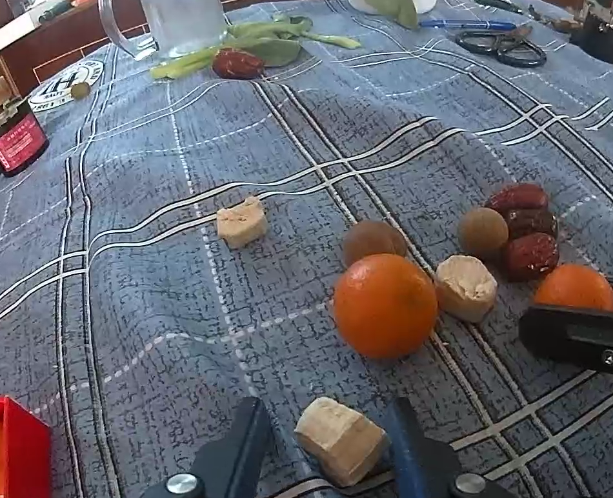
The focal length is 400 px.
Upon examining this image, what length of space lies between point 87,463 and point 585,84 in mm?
440

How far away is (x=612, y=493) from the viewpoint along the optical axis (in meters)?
0.083

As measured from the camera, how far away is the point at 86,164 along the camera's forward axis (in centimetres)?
26.0

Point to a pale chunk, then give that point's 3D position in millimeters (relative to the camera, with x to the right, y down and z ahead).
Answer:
[342, 448], at (9, 52, 95)

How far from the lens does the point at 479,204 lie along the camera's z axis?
0.593 feet

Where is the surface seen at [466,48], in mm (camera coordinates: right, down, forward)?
(150, -202, 332)

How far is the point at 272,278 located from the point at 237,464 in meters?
0.091

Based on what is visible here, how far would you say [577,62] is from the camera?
0.319 metres

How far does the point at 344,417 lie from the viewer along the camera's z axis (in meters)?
0.099

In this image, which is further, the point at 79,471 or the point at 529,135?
the point at 529,135

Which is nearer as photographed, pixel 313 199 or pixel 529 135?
pixel 313 199

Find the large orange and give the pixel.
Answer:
(386,305)

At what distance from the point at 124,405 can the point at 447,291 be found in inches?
5.04

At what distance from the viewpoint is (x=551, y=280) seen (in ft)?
0.384

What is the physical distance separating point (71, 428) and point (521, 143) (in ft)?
0.915

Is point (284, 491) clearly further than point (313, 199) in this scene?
No

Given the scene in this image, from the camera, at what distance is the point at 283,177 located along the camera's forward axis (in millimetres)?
212

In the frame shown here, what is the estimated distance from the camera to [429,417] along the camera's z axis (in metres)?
0.117

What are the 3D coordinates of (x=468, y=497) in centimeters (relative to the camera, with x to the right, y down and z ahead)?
(3.2, 4.8, 6.3)
